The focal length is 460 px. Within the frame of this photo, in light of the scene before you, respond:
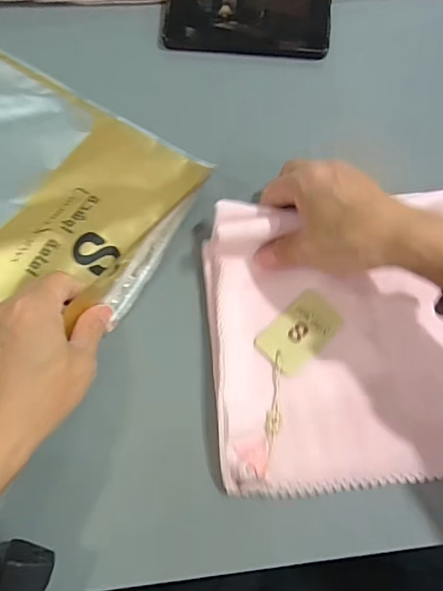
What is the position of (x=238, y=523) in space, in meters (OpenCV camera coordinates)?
(0.013, 0.170, 0.343)

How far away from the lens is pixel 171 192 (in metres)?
0.407

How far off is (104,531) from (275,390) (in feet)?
0.509

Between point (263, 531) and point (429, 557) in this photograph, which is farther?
point (429, 557)

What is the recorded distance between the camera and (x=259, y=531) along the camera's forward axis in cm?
34.1

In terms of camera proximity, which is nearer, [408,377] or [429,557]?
[408,377]

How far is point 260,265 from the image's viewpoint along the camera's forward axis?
367 millimetres

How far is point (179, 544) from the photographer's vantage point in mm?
331

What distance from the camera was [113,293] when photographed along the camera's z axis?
37.6cm

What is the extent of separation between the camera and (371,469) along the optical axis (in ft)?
1.046

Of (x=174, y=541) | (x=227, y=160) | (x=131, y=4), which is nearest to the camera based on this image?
(x=174, y=541)

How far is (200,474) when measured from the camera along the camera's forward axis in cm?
35.2

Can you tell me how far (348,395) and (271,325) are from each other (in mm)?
76

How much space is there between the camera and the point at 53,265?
38.6 cm

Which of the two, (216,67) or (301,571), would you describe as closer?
(301,571)

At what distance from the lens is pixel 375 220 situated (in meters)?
0.284

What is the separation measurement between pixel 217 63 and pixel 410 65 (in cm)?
18.7

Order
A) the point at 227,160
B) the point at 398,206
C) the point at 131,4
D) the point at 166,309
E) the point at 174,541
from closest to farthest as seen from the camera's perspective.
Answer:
the point at 398,206 < the point at 174,541 < the point at 166,309 < the point at 227,160 < the point at 131,4

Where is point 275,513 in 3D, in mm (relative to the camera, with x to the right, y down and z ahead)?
(40, 164, 345)

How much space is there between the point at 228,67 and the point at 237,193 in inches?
5.50

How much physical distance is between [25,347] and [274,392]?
0.174 metres

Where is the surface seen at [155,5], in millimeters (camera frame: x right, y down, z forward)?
(-69, -302, 478)

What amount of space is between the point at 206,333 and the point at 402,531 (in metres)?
0.199
